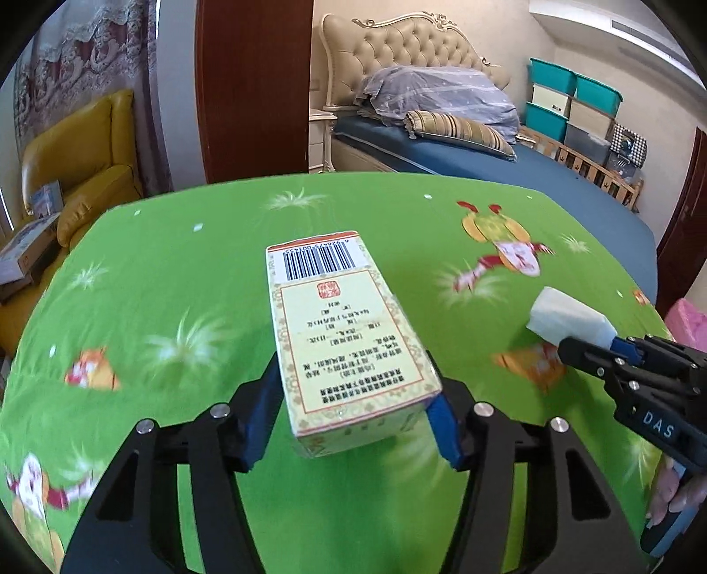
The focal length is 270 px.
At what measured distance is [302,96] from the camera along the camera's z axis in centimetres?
52.6

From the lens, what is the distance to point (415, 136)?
43.37 inches

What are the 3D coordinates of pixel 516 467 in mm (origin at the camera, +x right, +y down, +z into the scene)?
(91, 99, 108)

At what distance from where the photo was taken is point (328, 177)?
337mm

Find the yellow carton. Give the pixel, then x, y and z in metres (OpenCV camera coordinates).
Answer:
(340, 336), at (-0.004, 0.016, 0.096)

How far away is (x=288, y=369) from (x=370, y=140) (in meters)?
1.51

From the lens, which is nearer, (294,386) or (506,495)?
(506,495)

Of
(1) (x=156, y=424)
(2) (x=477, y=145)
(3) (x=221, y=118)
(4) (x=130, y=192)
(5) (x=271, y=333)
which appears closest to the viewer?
(1) (x=156, y=424)

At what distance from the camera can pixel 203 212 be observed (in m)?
0.27

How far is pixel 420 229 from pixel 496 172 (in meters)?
0.87

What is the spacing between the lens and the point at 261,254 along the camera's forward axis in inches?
8.46

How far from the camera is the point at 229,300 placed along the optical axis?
17.8cm

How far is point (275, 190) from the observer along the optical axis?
303mm

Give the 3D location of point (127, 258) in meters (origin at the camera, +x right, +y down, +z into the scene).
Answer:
(-0.234, -0.033, 0.209)

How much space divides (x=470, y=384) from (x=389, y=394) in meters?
0.09

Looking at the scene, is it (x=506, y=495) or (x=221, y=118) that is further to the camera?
(x=221, y=118)

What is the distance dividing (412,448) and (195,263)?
0.696ft

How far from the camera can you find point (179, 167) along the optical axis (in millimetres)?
1088
